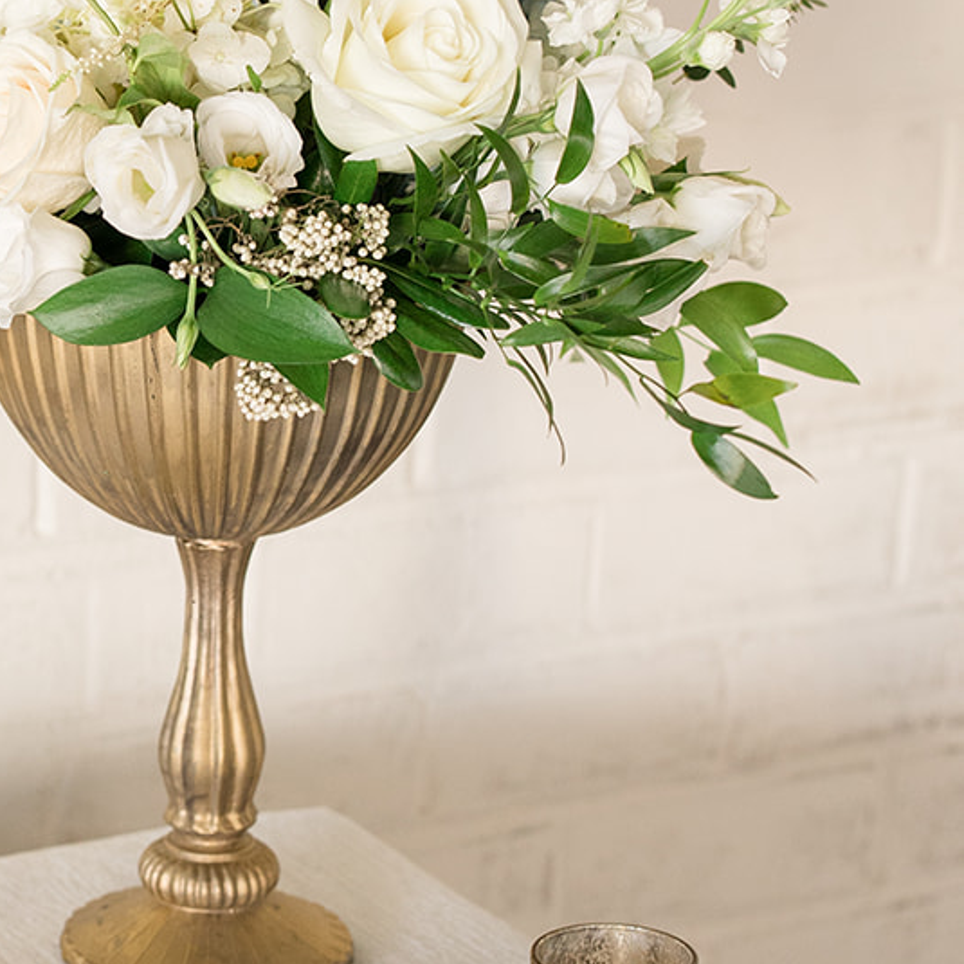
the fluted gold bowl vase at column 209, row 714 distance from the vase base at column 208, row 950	0.08 meters
